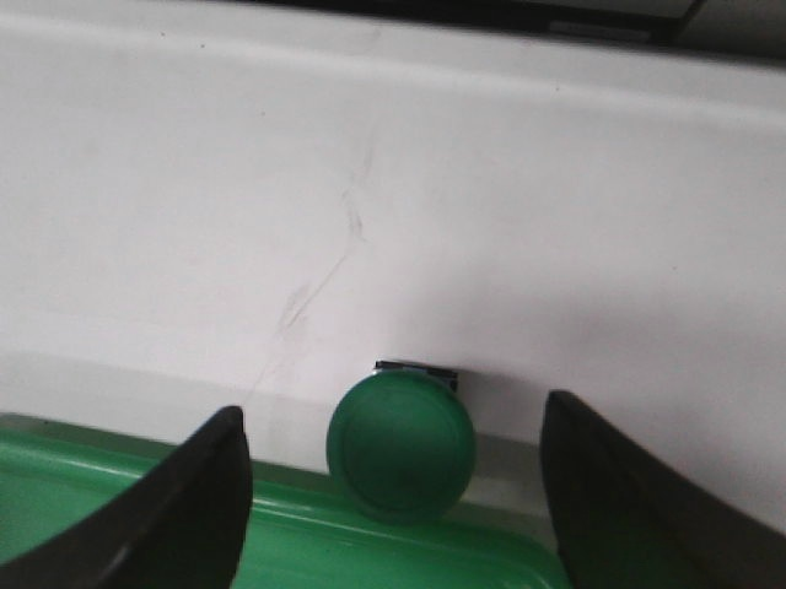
the move, not forward, that aims the claw at the green tray @ (307, 539)? Measure in meters.
Answer: 0.034 m to the left, 0.098 m down
How far do the arm's fingertips sit from the green button @ (399, 435)? Measure in meters.
Answer: roughly 0.040 m
What's the approach-axis offset to the green tray @ (307, 539) from the fingertips? Measure in meters.
Answer: roughly 0.079 m
